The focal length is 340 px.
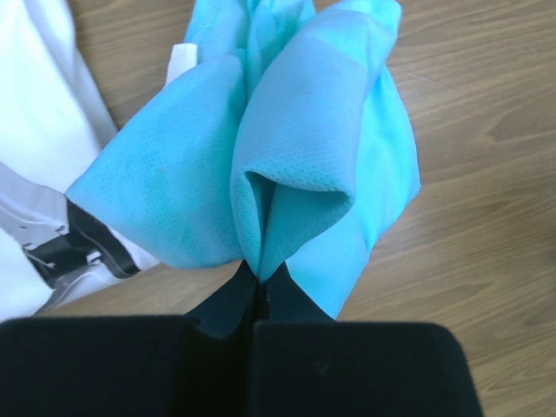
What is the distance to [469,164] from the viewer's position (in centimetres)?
31.3

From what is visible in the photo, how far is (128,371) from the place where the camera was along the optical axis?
0.099 feet

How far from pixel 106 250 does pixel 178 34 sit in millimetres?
163

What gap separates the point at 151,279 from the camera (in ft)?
0.912

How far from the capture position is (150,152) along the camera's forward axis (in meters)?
0.128

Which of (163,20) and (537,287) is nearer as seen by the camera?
(163,20)

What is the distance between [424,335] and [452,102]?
0.318 metres

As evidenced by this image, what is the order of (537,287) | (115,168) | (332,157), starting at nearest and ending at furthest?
(332,157) < (115,168) < (537,287)

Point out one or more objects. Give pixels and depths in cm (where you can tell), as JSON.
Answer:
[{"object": "turquoise t-shirt", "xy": [301, 148], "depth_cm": 10.4}, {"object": "small white neck label", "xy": [179, 62]}]

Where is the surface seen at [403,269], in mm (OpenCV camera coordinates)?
(117, 54, 323)

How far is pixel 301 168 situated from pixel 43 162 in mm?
195

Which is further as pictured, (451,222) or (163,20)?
(451,222)

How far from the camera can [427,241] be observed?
0.322m

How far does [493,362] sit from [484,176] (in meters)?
0.210

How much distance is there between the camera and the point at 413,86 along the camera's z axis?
11.31 inches

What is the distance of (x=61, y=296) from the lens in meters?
0.233

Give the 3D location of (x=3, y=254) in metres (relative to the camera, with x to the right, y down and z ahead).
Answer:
(-0.184, 0.028, 0.223)

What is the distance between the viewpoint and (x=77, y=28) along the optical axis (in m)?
0.232
